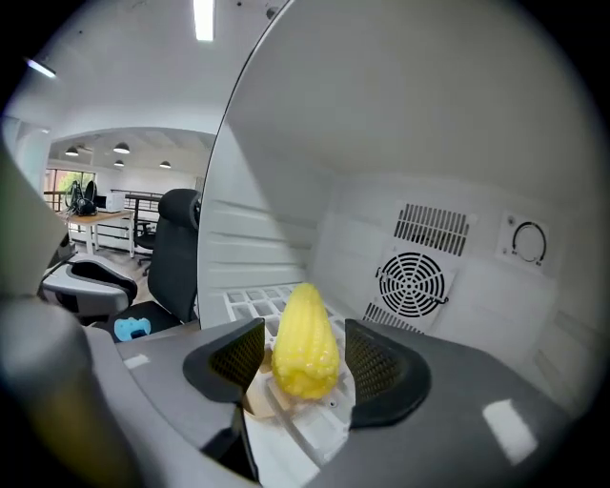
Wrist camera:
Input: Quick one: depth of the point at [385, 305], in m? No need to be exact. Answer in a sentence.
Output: The point at [385, 305] is at a depth of 0.18 m.
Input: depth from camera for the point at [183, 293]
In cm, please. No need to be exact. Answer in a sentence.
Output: The estimated depth of the point at [183, 293] from the camera is 53 cm.
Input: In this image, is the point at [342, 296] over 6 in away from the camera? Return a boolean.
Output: True
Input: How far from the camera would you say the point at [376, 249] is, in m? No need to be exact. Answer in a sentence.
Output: Looking through the camera, the point at [376, 249] is about 0.20 m away.
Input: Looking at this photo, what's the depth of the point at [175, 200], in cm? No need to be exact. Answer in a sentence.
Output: The camera is separated from the point at [175, 200] by 53 cm.
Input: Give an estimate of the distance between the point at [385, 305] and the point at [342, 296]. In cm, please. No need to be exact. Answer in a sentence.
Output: The distance from the point at [385, 305] to the point at [342, 296] is 8 cm.
